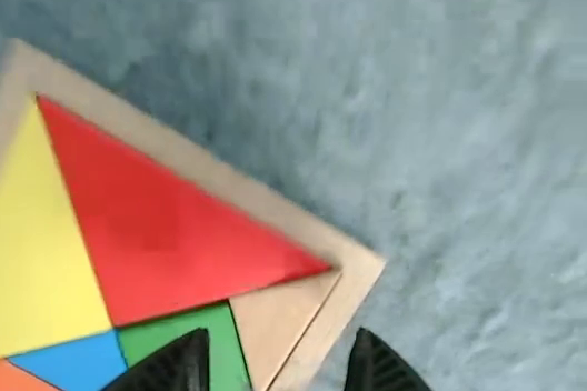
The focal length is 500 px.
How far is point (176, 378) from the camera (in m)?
0.105
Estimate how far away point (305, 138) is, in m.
0.150
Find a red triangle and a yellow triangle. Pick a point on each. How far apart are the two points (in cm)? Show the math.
Red triangle: at (170, 250), depth: about 14.7 cm
Yellow triangle: at (20, 290), depth: about 15.0 cm
Offset in the image plane: about 4.7 cm
Depth offset = 15.0 - 14.7 = 0.3 cm
Total distance = sqrt(offset in the image plane^2 + depth offset^2) = sqrt(4.7^2 + 0.3^2) = 4.7 cm
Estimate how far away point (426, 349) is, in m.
0.162
